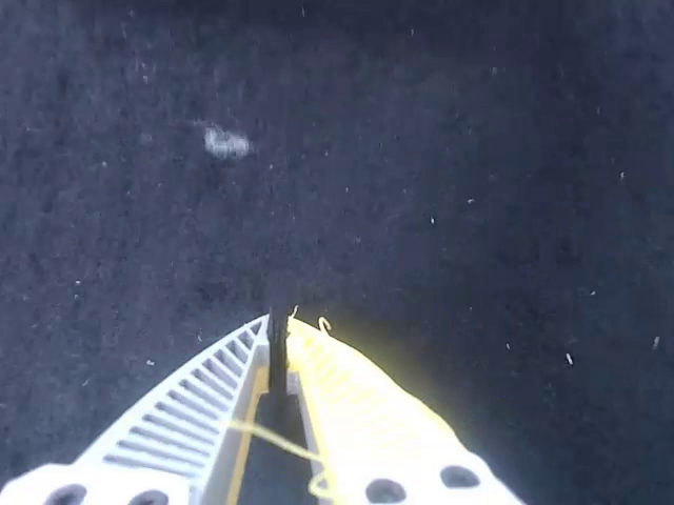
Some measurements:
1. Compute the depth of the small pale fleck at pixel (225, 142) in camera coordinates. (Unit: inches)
5.9 inches
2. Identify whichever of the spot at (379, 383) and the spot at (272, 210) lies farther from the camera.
the spot at (272, 210)
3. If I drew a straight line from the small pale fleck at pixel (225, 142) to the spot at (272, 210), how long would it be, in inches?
1.0 inches
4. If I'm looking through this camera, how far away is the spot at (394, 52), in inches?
6.1 inches
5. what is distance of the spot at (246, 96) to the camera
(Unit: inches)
6.0 inches
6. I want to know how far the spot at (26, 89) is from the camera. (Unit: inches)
5.9 inches
